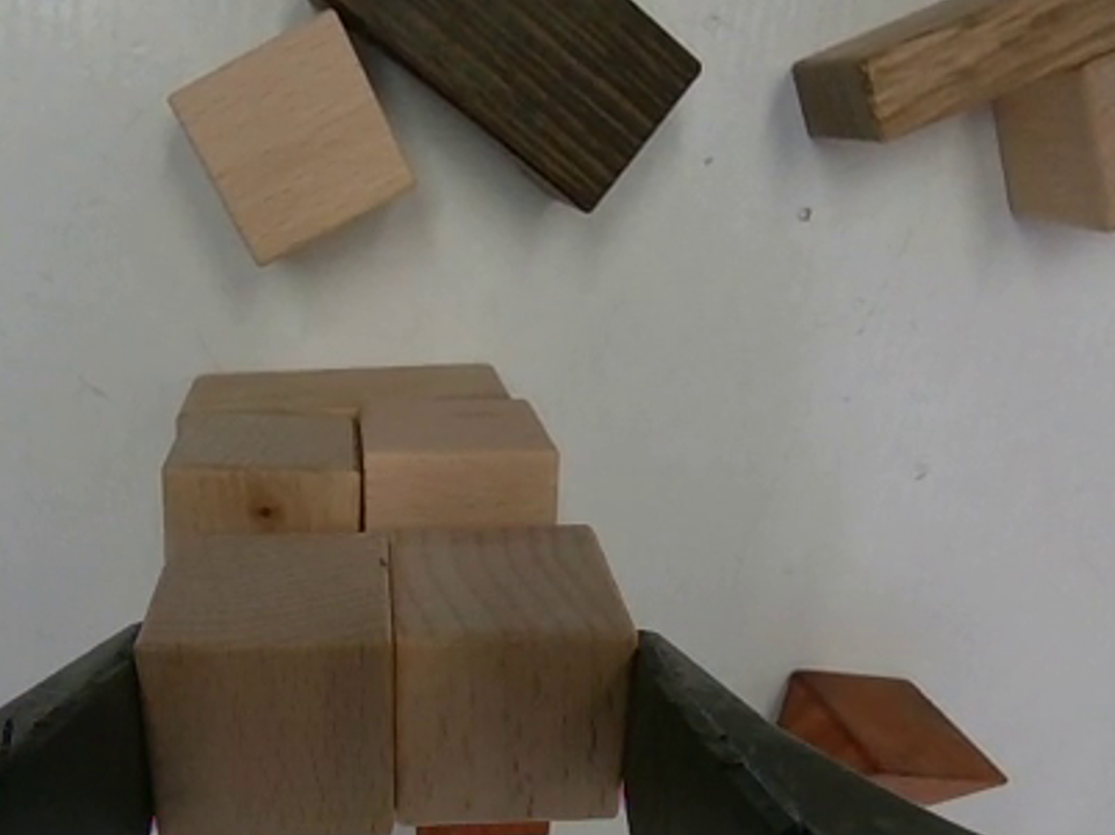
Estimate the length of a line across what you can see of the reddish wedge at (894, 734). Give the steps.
Actual size ≈ 4.8 cm
Edges: (789, 677), (991, 787)
Size in pixels = √((991 − 789)² + (787 − 677)²) = 230 px
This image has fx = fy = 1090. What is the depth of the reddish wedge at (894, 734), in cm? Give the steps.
Distance from the camera = focal length × actual size ÷ size in pixels = 1090 × 4.8 ÷ 230 = 22.7 cm
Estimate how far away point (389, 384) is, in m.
0.20
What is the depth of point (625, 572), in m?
0.24
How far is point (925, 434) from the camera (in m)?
0.23
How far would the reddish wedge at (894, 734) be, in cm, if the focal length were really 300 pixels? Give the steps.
Distance from the camera = focal length × actual size ÷ size in pixels = 300 × 4.8 ÷ 230 = 6.3 cm
